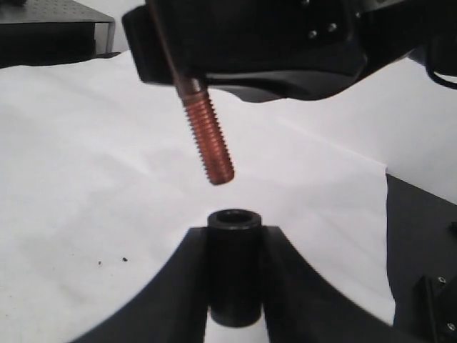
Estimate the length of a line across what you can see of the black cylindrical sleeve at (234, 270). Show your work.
Actual span ~ 3.6 cm
Edges: (234, 209), (234, 327)
Span in pixels = 327 - 209 = 118 px
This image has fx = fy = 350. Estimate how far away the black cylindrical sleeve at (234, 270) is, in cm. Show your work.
Depth = focal length * actual span / span in pixels = 350 * 3.6 / 118 = 10.7 cm
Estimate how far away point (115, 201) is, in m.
0.364
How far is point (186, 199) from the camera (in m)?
0.403
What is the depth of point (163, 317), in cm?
6.7
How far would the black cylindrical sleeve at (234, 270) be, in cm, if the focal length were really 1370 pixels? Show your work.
Depth = focal length * actual span / span in pixels = 1370 * 3.6 / 118 = 41.8 cm
